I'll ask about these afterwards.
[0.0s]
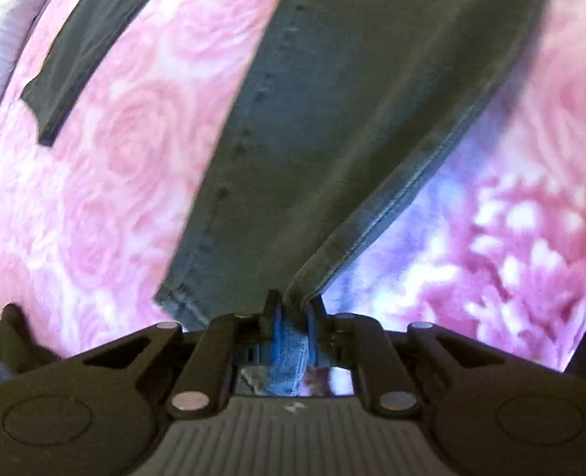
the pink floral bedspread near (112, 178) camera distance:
0.28 m.
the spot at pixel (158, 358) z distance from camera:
0.08 m.
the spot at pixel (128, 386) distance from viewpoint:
0.06 m.
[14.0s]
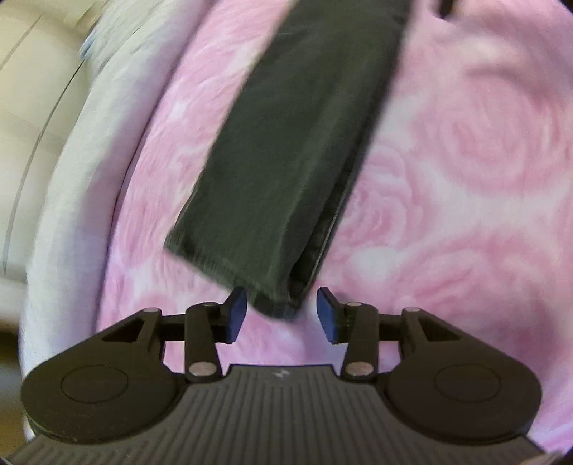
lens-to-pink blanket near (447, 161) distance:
0.15 m.
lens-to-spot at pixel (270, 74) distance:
0.26 m.
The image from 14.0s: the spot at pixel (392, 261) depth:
0.15 m.
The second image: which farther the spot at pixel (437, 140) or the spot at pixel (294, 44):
The spot at pixel (294, 44).
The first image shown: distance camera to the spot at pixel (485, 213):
0.16 m.
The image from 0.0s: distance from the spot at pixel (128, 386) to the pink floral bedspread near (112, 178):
0.26 m.
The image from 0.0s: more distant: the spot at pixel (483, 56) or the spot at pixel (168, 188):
The spot at pixel (168, 188).
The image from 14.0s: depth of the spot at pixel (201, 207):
0.24 m.
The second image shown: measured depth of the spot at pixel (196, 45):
0.44 m.
